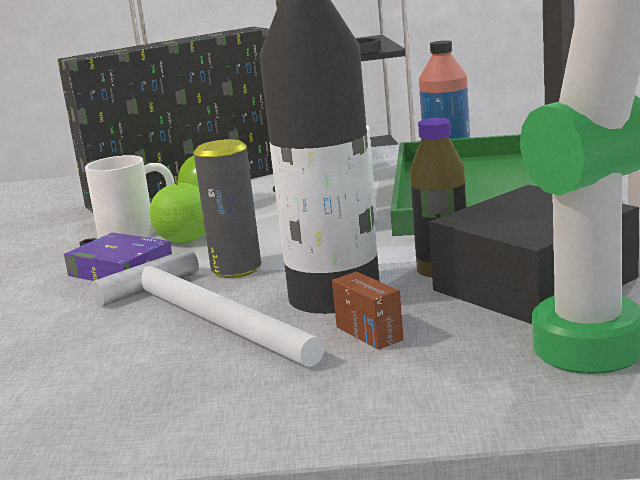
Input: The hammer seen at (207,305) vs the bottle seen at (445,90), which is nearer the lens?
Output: the hammer
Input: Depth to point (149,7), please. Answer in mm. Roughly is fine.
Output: 4202 millimeters
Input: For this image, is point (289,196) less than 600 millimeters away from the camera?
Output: no
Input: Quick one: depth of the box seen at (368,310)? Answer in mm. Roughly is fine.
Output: 797 millimeters
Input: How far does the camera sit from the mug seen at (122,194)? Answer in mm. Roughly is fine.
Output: 1114 millimeters
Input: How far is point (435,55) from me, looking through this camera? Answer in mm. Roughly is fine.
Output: 1319 millimeters
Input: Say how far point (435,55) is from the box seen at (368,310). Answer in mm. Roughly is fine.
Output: 618 millimeters
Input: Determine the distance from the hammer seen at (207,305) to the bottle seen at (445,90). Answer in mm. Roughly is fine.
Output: 576 millimeters
